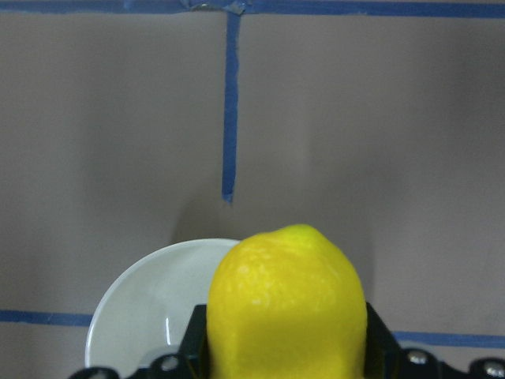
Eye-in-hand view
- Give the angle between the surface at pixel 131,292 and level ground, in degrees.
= 73
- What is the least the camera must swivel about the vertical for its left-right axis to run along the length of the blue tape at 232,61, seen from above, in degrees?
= 88
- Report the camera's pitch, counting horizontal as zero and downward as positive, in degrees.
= 84
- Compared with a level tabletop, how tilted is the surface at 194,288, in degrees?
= 8
